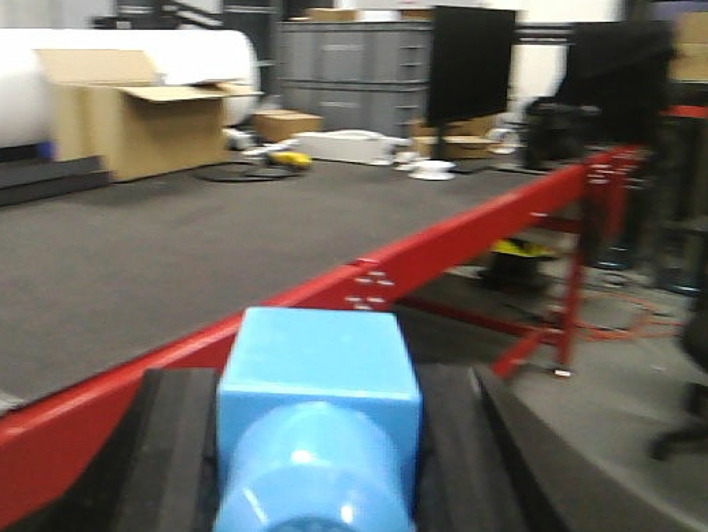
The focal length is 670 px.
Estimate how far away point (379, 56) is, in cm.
227.9
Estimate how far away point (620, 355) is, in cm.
240.0
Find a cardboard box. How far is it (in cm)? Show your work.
Position in the image: (147, 129)
Endpoints: (54, 89), (223, 148)
Span in the image = √((223 − 54)² + (148 − 89)²) = 179 px
Real span ≈ 48.3 cm
Distance from the camera = focal length × real span / span in the image = 670 × 48.3 / 179 = 180.8 cm
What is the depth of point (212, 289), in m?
1.044
